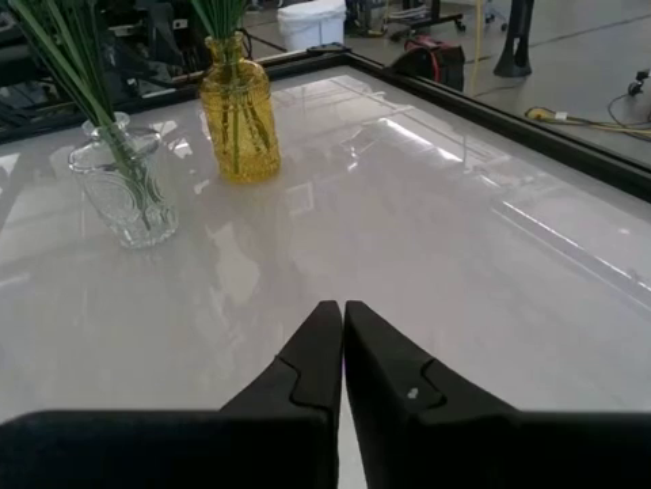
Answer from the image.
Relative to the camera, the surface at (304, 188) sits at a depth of 39.3 centimeters.
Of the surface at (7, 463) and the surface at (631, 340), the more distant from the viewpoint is the surface at (631, 340).
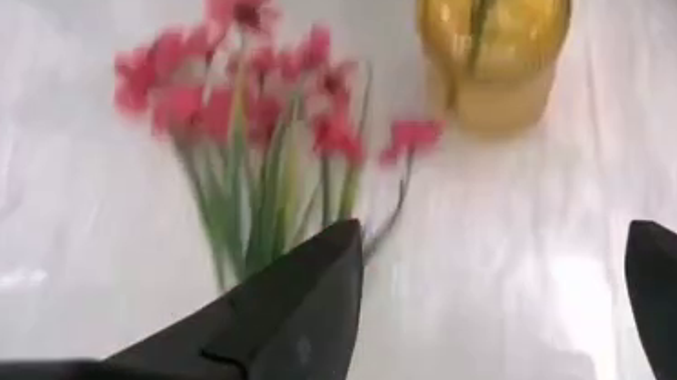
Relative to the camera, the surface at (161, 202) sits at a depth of 33.4 centimeters.
